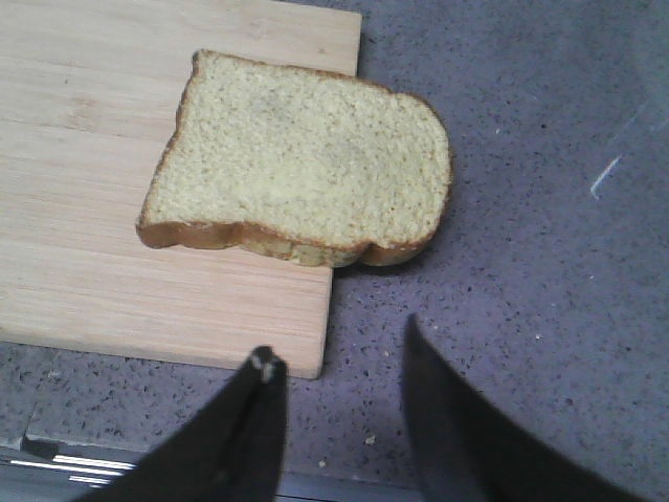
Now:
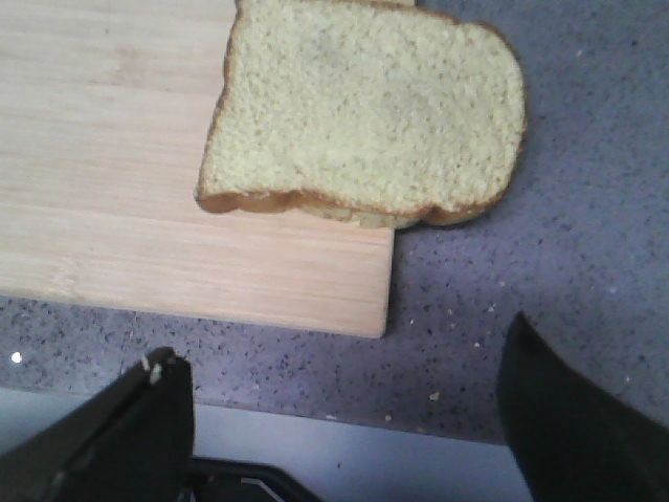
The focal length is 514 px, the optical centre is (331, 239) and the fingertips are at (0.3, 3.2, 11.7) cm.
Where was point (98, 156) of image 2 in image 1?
[41, 191]
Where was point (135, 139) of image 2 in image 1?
[81, 177]
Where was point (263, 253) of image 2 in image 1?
[201, 286]
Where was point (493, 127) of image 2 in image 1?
[423, 178]
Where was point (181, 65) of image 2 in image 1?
[135, 115]
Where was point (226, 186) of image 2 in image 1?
[169, 216]
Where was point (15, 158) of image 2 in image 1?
out of view
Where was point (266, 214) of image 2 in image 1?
[207, 250]
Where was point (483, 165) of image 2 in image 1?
[414, 209]
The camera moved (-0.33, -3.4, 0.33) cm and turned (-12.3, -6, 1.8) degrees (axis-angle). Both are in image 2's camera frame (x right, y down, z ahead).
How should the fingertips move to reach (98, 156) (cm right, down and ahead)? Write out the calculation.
Match in image 1: (41, 191)
Lens distortion: small
Without the rotation = (41, 191) rotated by (12.3, 6, -1.8) degrees = (95, 90)
Shift in y = 90 - 156 = -66 px
Pixels from centre = 90 - 239 = -149 px
Depth = (focal length * move down - pixels from centre * move ahead) / shift = (514 * (-3.4) - (-149) * 0.33) / (-66) = (-1747.6 - (-49.17)) / (-66) = -1698.43 / (-66) = 25.7 cm
Right of the camera = (x - centre x) * depth / focal length = (98 - 331) * 25.7 / 514 = -11.6 cm
Down from the camera = (y - centre y) * depth / focal length = (156 - 239) * 25.7 / 514 = -4.1 cm
From the fingertips = (right, down, depth) - fingertips = (-11.6, -4.1, 25.7) - (0.3, 3.2, 11.7) = (-11.9, -7.3, 14.0) cm
Between the fingers? no
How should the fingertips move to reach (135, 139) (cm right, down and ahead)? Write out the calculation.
Match in image 1: (81, 177)
Lens distortion: small
Without the rotation = (81, 177) rotated by (12.3, 6, -1.8) degrees = (131, 73)
Shift in y = 73 - 139 = -66 px
Pixels from centre = 73 - 239 = -166 px
Depth = (focal length * move down - pixels from centre * move ahead) / shift = (514 * (-3.4) - (-166) * 0.33) / (-66) = (-1747.6 - (-54.78)) / (-66) = -1692.82 / (-66) = 25.6 cm
Right of the camera = (x - centre x) * depth / focal length = (135 - 331) * 25.6 / 514 = -9.8 cm
Down from the camera = (y - centre y) * depth / focal length = (139 - 239) * 25.6 / 514 = -5.0 cm
From the fingertips = (right, down, depth) - fingertips = (-9.8, -5.0, 25.6) - (0.3, 3.2, 11.7) = (-10.1, -8.2, 13.9) cm
Between the fingers? no
